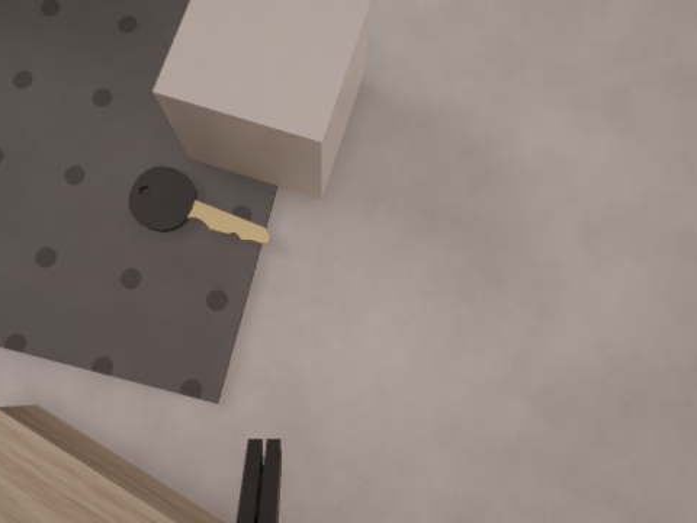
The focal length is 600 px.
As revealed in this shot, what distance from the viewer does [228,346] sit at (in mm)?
215

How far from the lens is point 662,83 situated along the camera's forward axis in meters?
0.248

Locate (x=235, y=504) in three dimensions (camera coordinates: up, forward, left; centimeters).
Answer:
(-8.5, 20.6, 3.9)

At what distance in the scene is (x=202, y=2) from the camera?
0.183m

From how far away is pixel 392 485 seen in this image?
0.689 ft

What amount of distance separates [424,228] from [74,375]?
141mm

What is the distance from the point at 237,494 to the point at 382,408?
0.059 meters

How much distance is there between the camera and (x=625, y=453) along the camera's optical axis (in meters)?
0.216

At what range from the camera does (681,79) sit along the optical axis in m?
0.248

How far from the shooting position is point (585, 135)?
24.1 centimetres

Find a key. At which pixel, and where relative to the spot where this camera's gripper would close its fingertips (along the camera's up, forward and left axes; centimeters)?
(182, 207), offset (6.9, 7.1, 4.1)

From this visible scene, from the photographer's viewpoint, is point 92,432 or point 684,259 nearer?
point 92,432

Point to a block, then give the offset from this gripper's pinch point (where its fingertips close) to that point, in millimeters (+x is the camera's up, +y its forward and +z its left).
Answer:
[266, 84], offset (102, 28, 4)

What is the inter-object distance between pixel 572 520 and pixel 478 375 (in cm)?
5.7

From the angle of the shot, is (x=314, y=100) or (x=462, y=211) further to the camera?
(x=462, y=211)

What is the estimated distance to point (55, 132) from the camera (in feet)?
0.750

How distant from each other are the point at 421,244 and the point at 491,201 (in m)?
0.032

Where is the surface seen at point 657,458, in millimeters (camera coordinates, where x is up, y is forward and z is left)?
(-69, 217, -108)

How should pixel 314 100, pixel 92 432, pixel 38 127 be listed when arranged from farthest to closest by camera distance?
pixel 38 127 > pixel 92 432 > pixel 314 100
